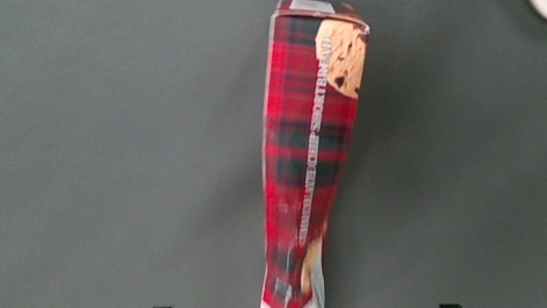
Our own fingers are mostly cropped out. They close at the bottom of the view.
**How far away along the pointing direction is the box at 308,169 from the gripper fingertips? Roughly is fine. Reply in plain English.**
Counting only the direction the gripper points, the box at 308,169 is ahead of the jaw tips by 8cm.

